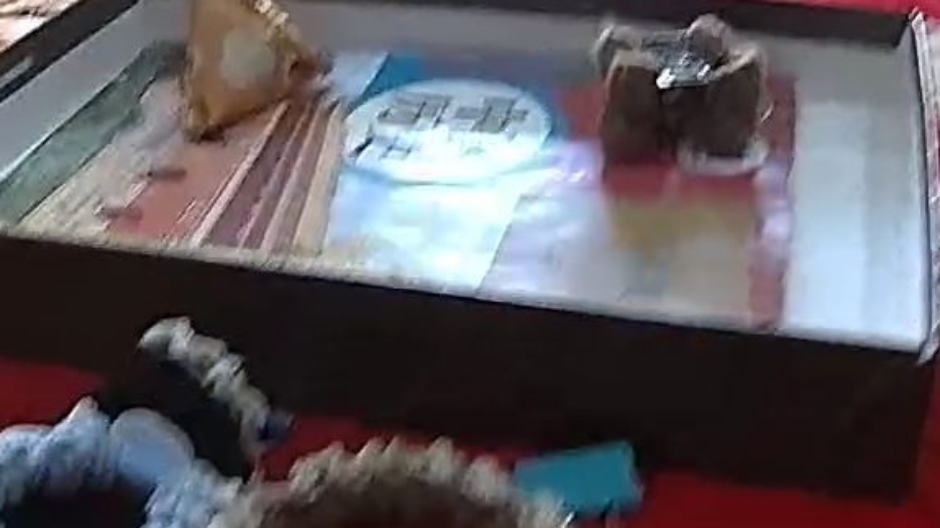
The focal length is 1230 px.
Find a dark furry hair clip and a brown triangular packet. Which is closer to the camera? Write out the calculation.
Dark furry hair clip: pixel (683, 89), depth ~ 38.5 cm
Brown triangular packet: pixel (240, 58), depth ~ 43.2 cm
Comparison: 38.5 < 43.2
Closer to the camera: dark furry hair clip
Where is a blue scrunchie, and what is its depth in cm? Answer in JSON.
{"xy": [48, 509], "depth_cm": 24.9}
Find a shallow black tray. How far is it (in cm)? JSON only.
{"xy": [396, 369], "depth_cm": 28.8}
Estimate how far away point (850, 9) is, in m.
0.422
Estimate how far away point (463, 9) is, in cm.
46.9
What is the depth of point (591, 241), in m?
0.358
